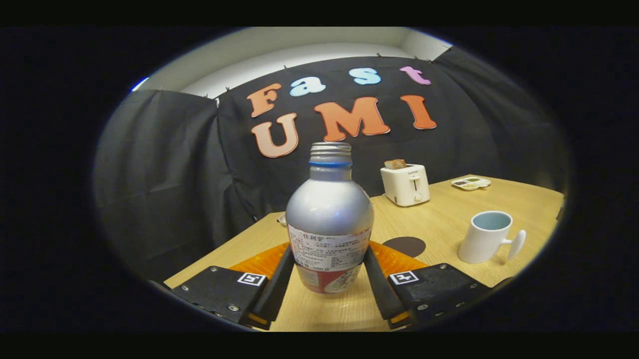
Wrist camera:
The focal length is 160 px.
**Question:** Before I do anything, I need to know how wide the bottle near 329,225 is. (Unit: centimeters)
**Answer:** About 6.0 centimeters.

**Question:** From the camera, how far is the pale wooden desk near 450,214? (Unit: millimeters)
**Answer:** Its depth is about 365 millimeters.

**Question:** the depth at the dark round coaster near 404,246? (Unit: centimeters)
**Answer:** About 31.4 centimeters from the camera.

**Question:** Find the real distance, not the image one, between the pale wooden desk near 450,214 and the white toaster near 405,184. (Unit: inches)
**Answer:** It's about 8.0 inches.

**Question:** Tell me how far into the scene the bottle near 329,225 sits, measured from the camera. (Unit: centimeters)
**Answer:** 9.5 centimeters from the camera.

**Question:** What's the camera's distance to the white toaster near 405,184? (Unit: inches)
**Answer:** Somewhere near 20.4 inches.

